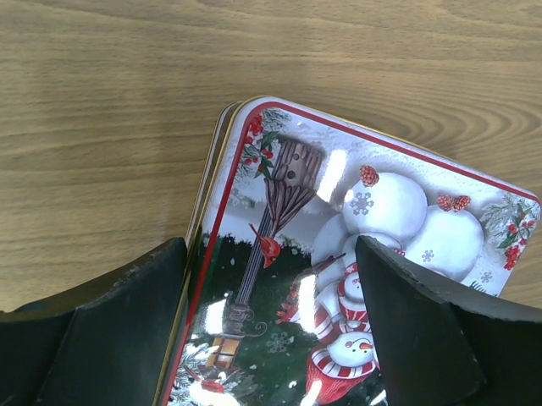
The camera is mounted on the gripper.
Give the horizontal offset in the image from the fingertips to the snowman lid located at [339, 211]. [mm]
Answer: right: 30
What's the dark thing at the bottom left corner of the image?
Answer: a black gripper finger
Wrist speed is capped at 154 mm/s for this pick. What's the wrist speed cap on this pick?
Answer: The wrist speed is capped at 154 mm/s.
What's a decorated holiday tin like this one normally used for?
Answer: storing cookies or sweets
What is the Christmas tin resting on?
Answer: The tin is on a brown wood-grain surface.
